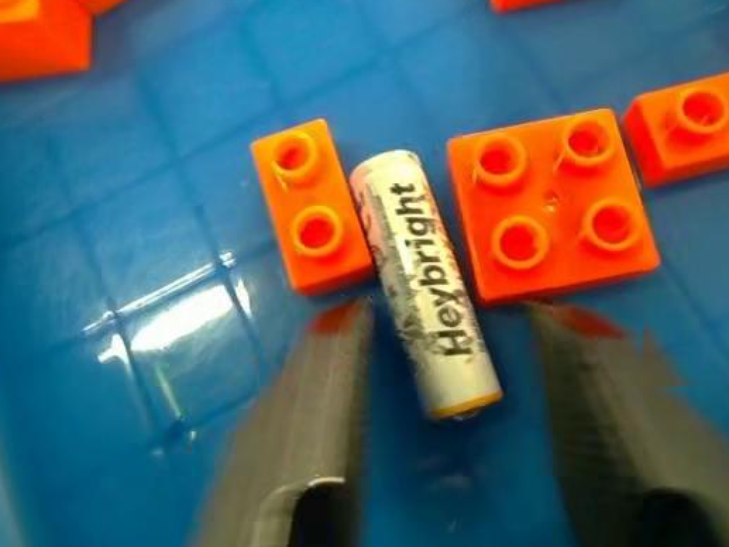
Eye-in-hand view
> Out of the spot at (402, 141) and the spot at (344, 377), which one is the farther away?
the spot at (402, 141)
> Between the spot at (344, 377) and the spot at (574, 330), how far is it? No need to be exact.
3 cm
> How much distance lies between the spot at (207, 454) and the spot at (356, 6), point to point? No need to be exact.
11 cm
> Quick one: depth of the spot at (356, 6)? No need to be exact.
13 cm
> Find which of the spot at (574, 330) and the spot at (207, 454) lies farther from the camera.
the spot at (207, 454)
